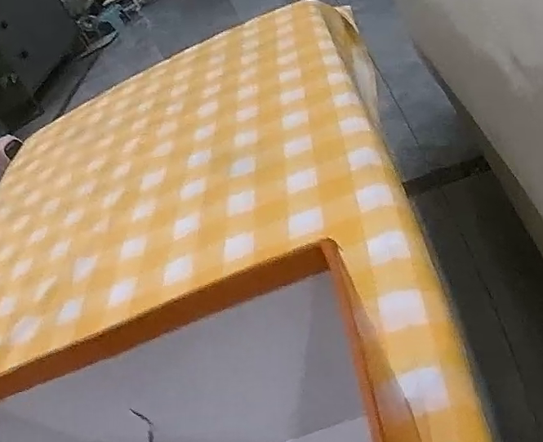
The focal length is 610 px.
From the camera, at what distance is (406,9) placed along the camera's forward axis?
1.098m

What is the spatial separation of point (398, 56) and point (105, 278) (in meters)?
1.407

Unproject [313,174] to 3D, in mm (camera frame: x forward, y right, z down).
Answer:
(521, 35, -40)

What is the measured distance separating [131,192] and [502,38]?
18.20 inches

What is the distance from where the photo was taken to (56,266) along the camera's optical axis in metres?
0.604

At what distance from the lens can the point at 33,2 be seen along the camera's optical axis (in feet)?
11.196

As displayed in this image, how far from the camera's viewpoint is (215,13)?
121.79 inches

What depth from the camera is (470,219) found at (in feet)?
3.488

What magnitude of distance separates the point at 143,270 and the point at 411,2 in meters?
0.770

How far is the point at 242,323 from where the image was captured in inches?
10.33

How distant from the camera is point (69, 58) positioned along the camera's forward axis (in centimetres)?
381.7

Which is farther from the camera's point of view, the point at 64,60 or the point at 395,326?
the point at 64,60

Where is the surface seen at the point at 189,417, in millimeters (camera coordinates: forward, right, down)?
(292, -41, 97)

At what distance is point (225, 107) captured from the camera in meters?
0.726

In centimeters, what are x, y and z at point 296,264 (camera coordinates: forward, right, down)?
(24.8, 1.0, 1.7)

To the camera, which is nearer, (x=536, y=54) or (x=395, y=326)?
(x=395, y=326)

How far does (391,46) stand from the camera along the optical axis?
1805mm

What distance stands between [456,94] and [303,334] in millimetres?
719

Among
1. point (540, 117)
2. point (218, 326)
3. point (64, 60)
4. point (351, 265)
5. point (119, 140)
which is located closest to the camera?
point (218, 326)

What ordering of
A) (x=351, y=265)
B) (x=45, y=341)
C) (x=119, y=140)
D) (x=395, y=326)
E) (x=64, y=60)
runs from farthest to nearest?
(x=64, y=60)
(x=119, y=140)
(x=45, y=341)
(x=351, y=265)
(x=395, y=326)

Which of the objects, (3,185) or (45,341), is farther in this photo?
(3,185)

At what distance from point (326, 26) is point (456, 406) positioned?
26.15 inches

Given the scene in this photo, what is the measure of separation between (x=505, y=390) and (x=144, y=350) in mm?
648
